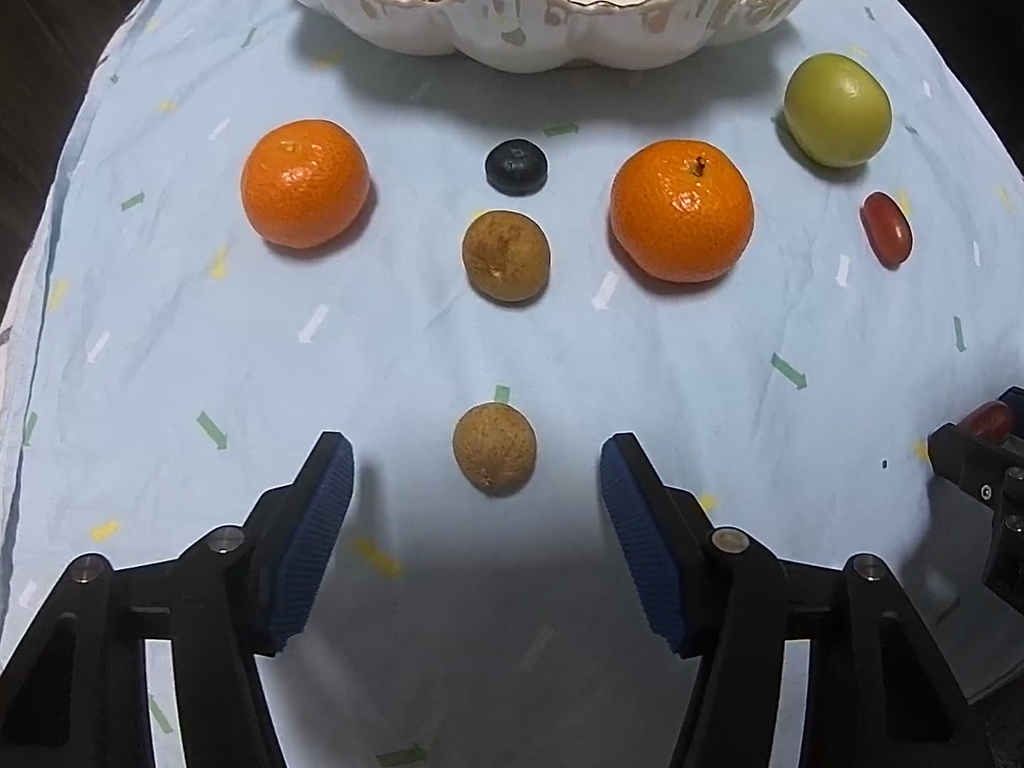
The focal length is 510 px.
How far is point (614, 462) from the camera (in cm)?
11.2
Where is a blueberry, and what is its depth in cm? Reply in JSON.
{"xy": [517, 166], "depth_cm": 17.0}
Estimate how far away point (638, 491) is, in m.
0.094
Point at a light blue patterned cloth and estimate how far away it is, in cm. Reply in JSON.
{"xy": [398, 577], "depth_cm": 12.7}
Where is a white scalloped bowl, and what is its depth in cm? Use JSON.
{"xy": [539, 32], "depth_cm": 14.4}
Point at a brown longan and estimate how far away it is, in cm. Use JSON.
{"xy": [493, 448], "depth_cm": 12.3}
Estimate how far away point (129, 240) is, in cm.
18.2
